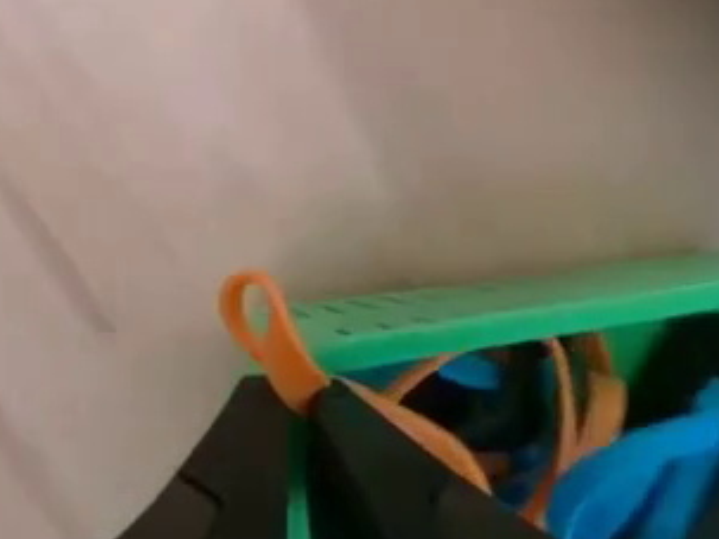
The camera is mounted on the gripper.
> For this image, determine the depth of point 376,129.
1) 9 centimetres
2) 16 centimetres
2)
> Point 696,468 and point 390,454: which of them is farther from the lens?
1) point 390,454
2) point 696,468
2)
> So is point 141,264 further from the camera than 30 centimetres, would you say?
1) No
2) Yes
1)
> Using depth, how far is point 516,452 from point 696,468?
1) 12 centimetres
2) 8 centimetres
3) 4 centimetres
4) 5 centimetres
3)
